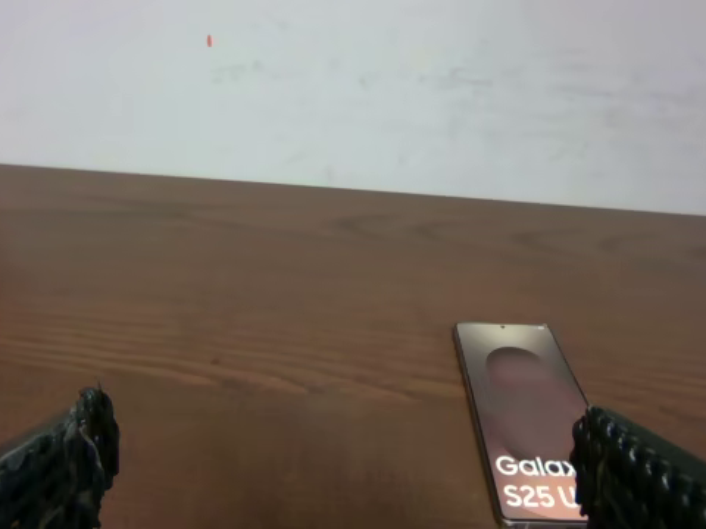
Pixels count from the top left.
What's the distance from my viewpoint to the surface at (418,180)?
60.9 cm
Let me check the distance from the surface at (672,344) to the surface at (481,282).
16.0 cm
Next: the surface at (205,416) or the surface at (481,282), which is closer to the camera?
the surface at (205,416)
